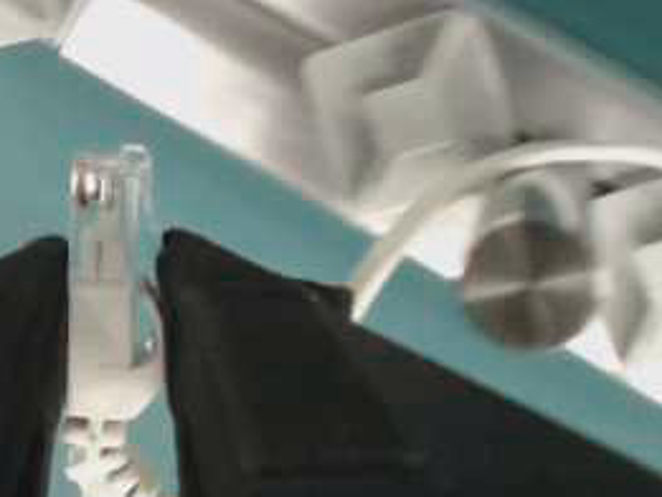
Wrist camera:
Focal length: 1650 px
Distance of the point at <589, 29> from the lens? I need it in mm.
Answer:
The camera is 214mm from the point at <589, 29>.
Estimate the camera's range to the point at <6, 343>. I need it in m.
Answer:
The point at <6, 343> sits about 0.11m away.
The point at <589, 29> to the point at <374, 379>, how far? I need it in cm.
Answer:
Estimated: 12cm.
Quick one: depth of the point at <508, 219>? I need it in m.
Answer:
About 0.14m from the camera.
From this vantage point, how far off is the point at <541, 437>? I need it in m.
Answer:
Estimated at 0.10m.
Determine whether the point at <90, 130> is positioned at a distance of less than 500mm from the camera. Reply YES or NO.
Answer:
YES
